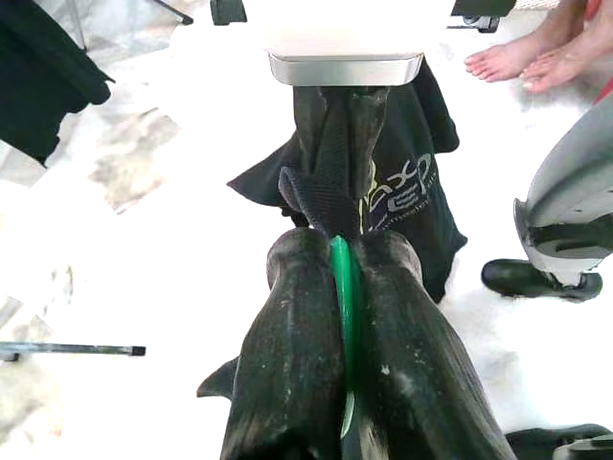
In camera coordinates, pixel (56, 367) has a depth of 37.4 inches.
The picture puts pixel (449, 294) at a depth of 29.2 inches.
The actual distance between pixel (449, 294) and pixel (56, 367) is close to 37.1 inches.
